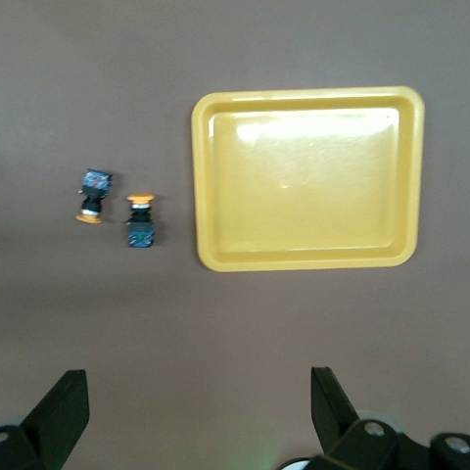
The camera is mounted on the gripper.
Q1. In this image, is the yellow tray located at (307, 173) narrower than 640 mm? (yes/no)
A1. Yes.

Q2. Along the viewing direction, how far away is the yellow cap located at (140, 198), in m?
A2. 0.568 m.

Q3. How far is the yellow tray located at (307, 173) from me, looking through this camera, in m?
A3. 0.583 m.

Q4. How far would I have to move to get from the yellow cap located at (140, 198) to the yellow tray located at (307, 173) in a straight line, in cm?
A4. 25.7 cm.

